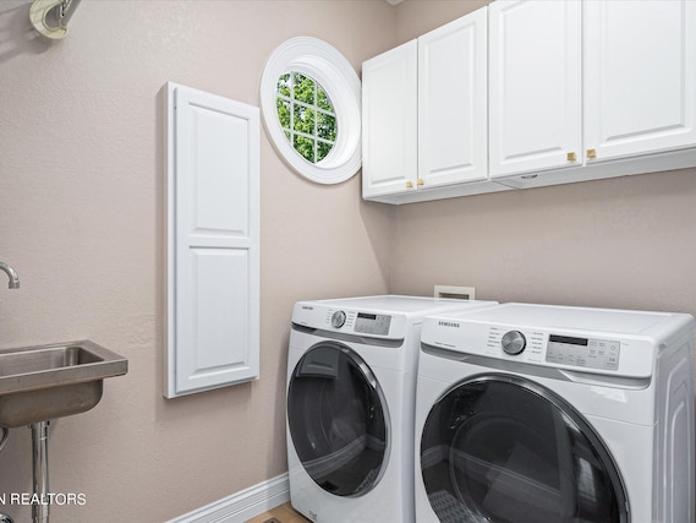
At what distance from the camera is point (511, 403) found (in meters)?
1.23

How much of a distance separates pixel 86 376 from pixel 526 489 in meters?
1.29

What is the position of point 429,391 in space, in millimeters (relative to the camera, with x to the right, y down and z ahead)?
(278, 437, 1454)

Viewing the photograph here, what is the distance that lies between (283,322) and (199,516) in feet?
2.93

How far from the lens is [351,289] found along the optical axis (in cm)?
252

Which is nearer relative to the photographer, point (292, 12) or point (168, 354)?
point (168, 354)

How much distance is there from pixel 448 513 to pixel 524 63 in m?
1.73

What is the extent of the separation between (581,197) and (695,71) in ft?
2.14

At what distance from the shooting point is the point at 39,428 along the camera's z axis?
1.39 meters

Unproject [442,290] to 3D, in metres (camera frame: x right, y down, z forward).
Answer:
(0.54, 0.17, 2.46)

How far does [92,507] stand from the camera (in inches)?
63.8

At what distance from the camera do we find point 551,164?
1.71 metres

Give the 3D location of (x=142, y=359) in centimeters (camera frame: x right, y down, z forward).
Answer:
(-80, 38, 174)

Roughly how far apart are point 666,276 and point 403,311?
1.06 meters

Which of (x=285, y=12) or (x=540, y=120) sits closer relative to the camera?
(x=540, y=120)

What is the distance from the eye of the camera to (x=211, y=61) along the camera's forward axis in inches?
76.4

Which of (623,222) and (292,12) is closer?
(623,222)

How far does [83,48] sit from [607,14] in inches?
74.9

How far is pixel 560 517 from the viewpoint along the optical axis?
1.14m

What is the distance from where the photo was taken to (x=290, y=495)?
2133 mm

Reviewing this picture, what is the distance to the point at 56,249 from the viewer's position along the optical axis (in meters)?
1.55
